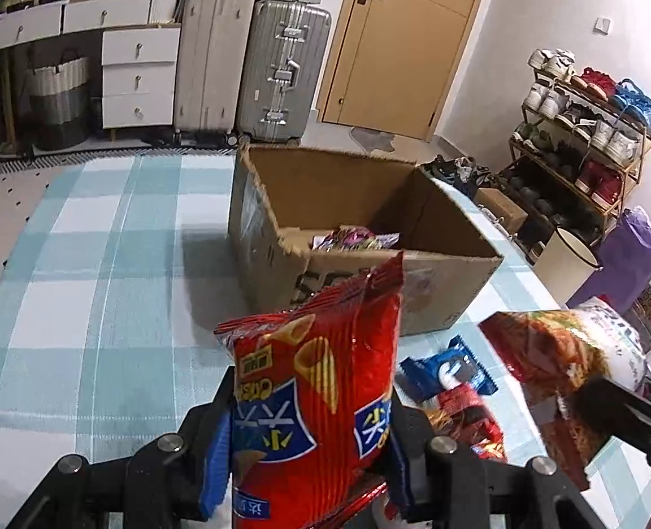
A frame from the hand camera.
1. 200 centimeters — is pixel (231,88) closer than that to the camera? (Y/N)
Y
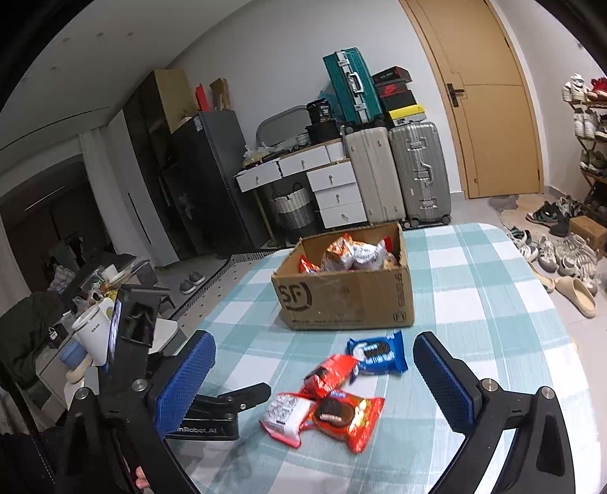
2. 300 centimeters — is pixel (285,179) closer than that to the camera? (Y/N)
Y
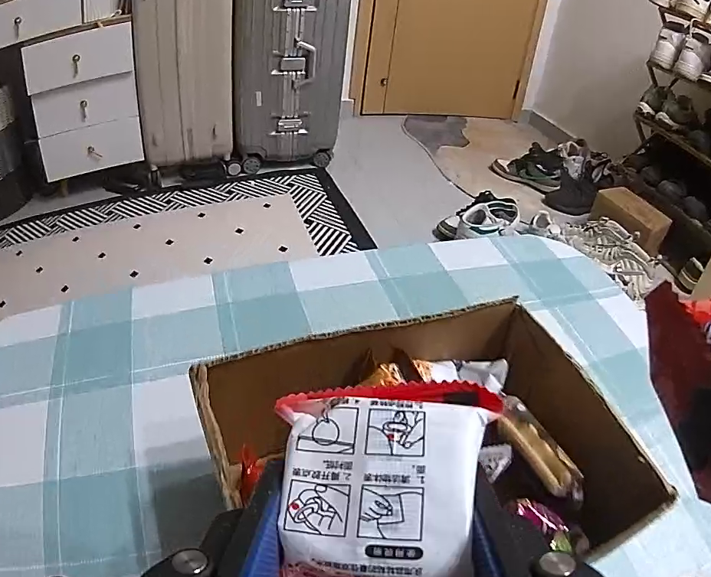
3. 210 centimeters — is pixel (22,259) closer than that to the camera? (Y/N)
Y
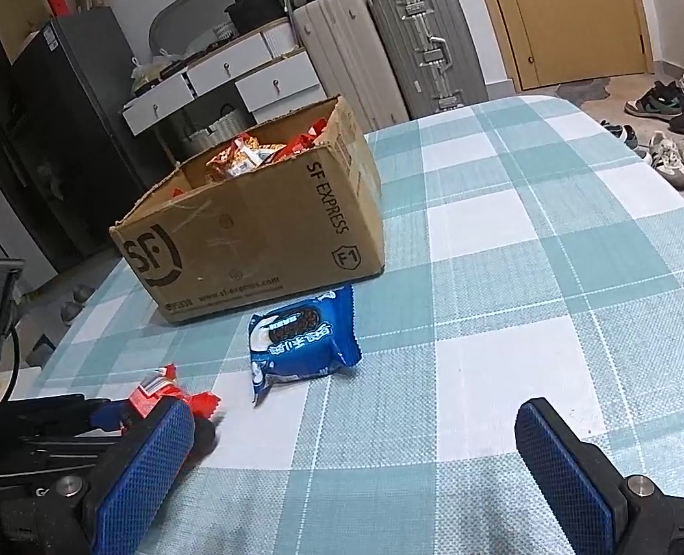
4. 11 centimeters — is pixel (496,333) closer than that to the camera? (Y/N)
N
